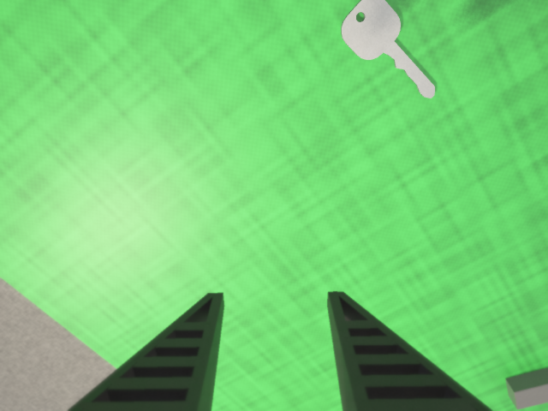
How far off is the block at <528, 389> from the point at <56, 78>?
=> 34.3 cm
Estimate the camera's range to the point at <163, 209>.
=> 21.8 cm
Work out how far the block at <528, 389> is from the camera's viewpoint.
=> 26.9 cm
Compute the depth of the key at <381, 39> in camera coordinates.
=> 17.8 cm
